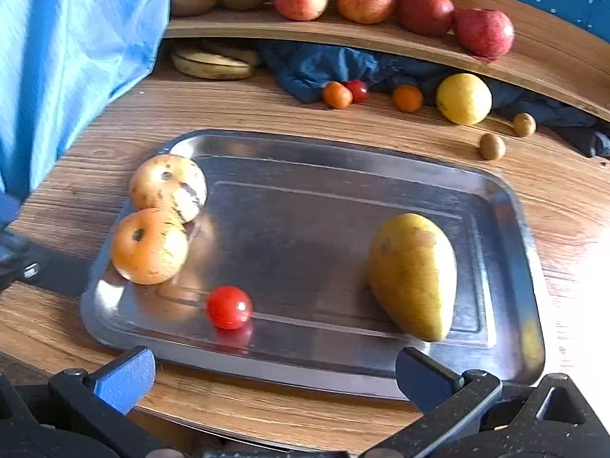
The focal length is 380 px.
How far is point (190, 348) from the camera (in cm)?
19.1
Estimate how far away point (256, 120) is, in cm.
33.7
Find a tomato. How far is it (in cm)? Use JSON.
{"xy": [229, 307], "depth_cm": 20.0}
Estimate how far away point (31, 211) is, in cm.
27.0
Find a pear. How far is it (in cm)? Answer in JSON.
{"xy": [415, 276], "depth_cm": 18.3}
